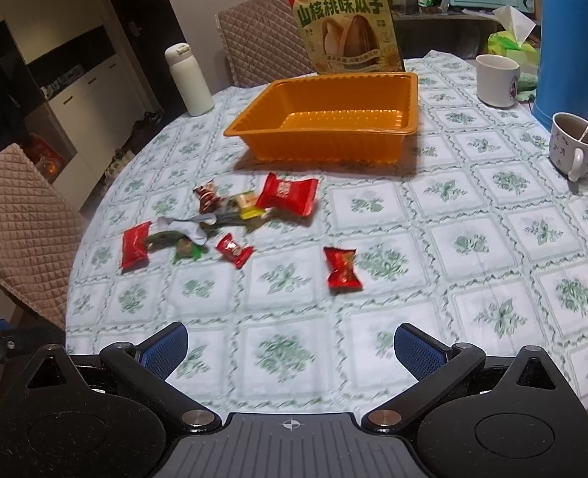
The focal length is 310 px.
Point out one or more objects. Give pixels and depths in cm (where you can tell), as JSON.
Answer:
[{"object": "lone candy", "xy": [342, 268], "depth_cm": 30.7}, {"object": "sunflower-seed bag", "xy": [349, 25], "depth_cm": 50.6}, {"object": "blue thermos", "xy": [571, 40]}]

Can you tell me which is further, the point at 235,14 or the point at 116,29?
the point at 116,29

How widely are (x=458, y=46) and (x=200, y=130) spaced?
4.192 ft

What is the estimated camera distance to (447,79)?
57.6 cm

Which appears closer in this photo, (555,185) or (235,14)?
(555,185)

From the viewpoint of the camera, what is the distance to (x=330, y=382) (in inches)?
9.81

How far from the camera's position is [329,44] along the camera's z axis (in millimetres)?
557

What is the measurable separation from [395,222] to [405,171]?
0.096 meters

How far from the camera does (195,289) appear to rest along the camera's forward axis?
0.353 metres

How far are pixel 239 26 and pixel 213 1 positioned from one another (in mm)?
278

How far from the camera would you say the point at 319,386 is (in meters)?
0.249

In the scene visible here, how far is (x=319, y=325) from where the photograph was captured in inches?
11.36

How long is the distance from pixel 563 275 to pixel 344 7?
1.836 feet

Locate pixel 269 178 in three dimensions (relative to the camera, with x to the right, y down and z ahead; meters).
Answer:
(-0.030, -0.074, 0.389)

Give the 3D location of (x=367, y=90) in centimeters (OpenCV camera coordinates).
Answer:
(13.0, -26.3, 51.2)

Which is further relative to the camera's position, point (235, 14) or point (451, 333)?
point (235, 14)

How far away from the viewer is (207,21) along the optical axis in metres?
1.226

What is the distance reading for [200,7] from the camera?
1.168m
